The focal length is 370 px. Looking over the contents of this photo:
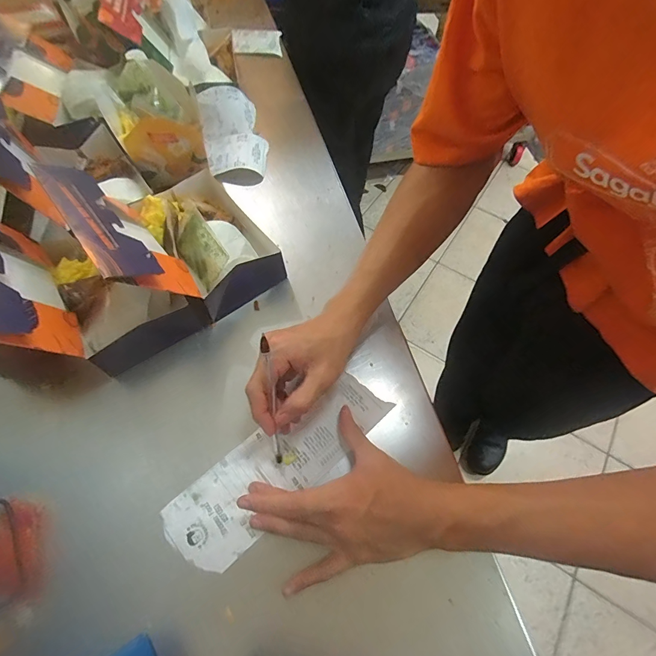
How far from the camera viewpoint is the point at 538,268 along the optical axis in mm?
497

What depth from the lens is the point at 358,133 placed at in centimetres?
102.0

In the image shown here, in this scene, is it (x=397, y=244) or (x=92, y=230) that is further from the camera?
(x=397, y=244)

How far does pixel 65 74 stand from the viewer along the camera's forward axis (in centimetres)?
54.2

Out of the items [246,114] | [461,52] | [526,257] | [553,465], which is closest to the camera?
[461,52]

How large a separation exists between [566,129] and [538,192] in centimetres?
23.5

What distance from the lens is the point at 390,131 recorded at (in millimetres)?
1529

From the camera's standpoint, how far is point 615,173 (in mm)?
252

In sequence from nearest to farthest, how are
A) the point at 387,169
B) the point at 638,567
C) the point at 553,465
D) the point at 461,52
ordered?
1. the point at 638,567
2. the point at 461,52
3. the point at 553,465
4. the point at 387,169

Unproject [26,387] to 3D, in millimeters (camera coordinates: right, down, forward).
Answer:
(-319, 63, 390)

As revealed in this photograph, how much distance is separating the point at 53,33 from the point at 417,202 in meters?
0.669

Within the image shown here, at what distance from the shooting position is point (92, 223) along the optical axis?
1.078ft

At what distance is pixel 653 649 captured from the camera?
3.266ft

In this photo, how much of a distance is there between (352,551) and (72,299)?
14.48 inches

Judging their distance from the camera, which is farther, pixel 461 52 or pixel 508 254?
pixel 508 254

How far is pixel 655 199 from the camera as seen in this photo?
243 mm

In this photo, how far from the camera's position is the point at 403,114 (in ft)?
4.912

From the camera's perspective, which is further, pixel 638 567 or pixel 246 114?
pixel 246 114

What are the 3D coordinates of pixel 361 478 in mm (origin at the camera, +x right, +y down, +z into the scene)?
(29, 129, 317)

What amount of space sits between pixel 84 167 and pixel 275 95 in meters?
0.391

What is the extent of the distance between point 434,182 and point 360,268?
0.117 metres

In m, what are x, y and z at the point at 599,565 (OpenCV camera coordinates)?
(0.183, 0.160, 0.248)

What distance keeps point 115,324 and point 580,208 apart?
0.501 metres
